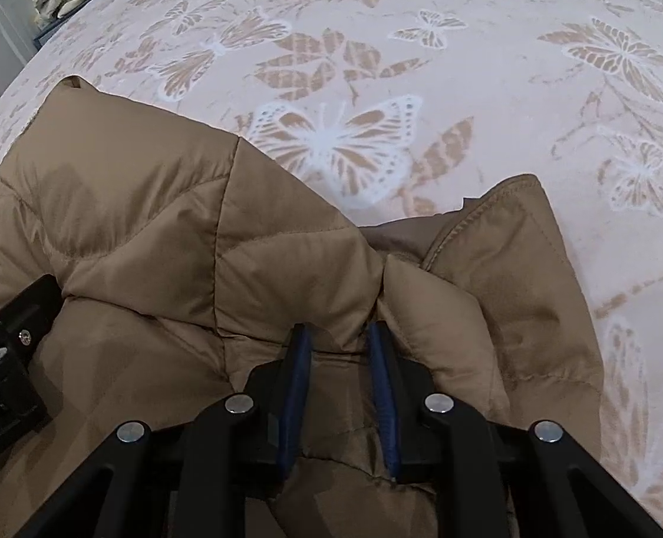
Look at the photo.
- camera proximity pixel (537, 127) vs pixel (439, 238): Pixel (439, 238).
- distance between pixel (537, 127) and pixel (439, 238): 11.2cm.
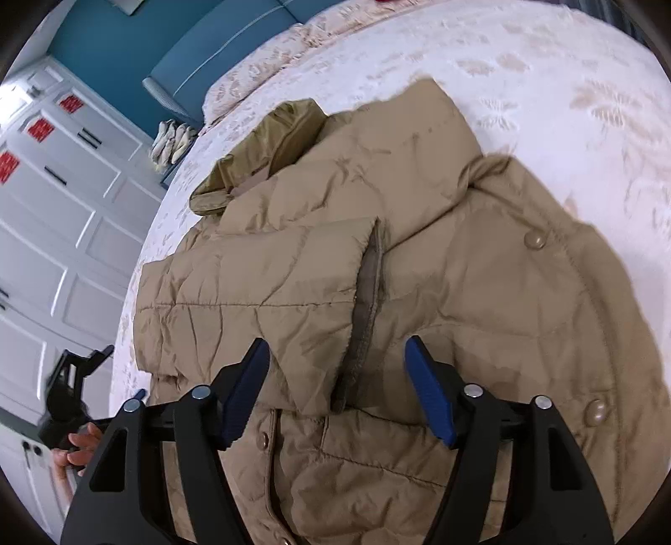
- camera proximity pixel (318, 390) vs pixel (219, 421): Pixel (219, 421).
- distance between pixel (350, 126) and pixel (318, 390): 22.1cm.
